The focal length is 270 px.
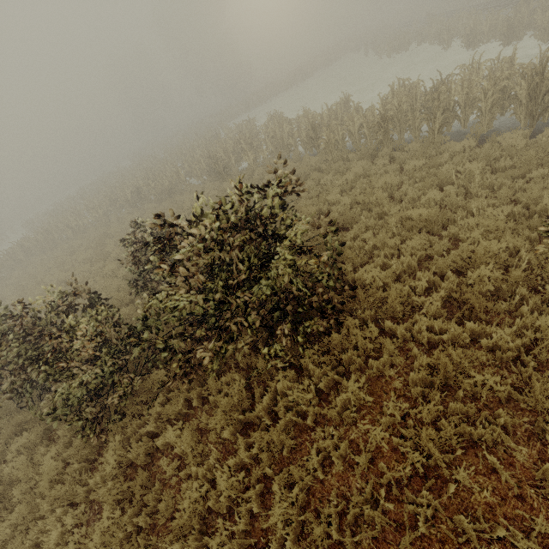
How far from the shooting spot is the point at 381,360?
4.96 m

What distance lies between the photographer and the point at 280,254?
4.69 meters

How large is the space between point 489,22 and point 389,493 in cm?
2555

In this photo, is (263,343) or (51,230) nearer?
(263,343)

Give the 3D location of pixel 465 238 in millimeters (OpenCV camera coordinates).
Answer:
(4256, -794, 6121)

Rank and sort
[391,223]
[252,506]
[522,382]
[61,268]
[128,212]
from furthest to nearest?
[128,212] → [61,268] → [391,223] → [252,506] → [522,382]

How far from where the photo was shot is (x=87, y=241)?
64.0ft

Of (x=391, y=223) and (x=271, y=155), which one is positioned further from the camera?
(x=271, y=155)

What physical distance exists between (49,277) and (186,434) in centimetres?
1652

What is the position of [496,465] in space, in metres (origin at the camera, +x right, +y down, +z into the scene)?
(2.83, 2.43, 3.50)

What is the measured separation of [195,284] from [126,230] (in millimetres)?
14973

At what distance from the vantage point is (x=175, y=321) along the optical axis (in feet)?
17.7

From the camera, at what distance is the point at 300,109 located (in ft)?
89.5

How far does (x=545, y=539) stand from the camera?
2986 millimetres

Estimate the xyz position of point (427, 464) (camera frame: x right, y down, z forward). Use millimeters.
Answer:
(2094, 2598, 3754)

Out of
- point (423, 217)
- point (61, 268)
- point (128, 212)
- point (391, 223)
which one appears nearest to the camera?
point (423, 217)

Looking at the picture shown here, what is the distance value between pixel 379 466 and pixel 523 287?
394 centimetres

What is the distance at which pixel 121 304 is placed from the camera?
10273mm

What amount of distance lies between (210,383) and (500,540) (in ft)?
15.7

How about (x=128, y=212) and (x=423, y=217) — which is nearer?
(x=423, y=217)

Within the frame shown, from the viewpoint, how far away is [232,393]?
18.5 ft

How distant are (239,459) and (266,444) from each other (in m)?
0.53
